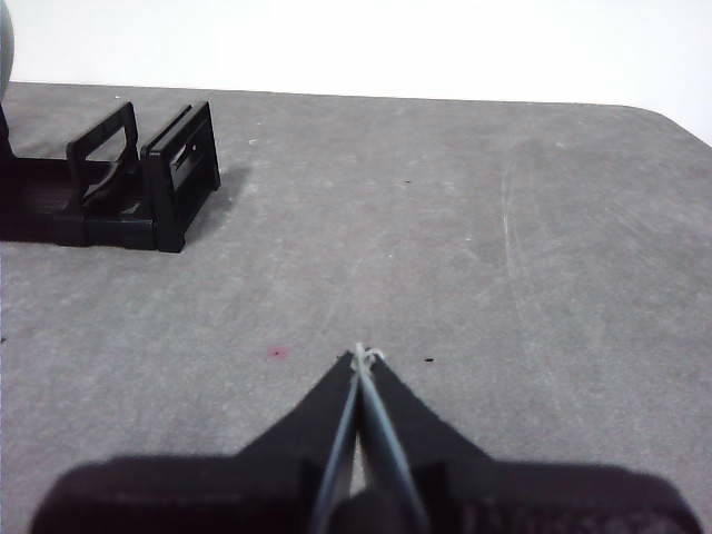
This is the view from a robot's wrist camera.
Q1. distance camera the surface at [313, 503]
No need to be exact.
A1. The camera is 7 centimetres from the surface at [313, 503].

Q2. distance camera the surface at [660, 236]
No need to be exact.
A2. Approximately 41 centimetres.

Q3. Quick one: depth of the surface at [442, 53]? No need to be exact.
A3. Roughly 67 centimetres.

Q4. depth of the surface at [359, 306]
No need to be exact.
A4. The camera is 33 centimetres from the surface at [359, 306].

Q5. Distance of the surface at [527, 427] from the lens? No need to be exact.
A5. 25 centimetres.

